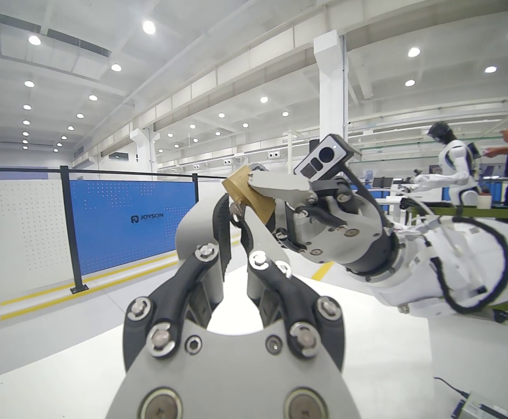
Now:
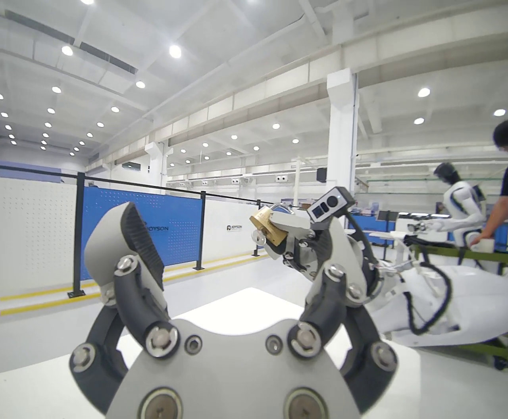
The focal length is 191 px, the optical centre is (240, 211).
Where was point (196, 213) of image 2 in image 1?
[189, 197]
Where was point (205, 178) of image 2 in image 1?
[196, 162]
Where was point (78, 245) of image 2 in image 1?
[73, 241]
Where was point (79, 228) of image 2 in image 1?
[72, 223]
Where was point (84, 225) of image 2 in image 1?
[75, 219]
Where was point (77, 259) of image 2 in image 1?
[75, 255]
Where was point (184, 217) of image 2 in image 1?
[178, 203]
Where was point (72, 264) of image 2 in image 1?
[70, 261]
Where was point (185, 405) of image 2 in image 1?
on the gripper
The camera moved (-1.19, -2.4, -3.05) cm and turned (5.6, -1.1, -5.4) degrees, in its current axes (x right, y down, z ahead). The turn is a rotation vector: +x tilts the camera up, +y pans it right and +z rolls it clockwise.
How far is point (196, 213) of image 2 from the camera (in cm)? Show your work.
In image 1: (189, 197)
Lens distortion: small
With the camera's turn undone = (189, 197) rotated by (-5.6, 1.1, 5.4) degrees = (194, 211)
Shift in x = 194 - 196 = -2 px, too small to triangulate
Depth ≈ 270.7 cm
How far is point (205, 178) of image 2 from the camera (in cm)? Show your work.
In image 1: (196, 162)
Lens distortion: small
With the camera's turn undone = (196, 162) rotated by (-5.6, 1.1, 5.4) degrees = (205, 178)
Shift in x = 205 - 205 = 0 px, too small to triangulate
Depth ≈ 860.5 cm
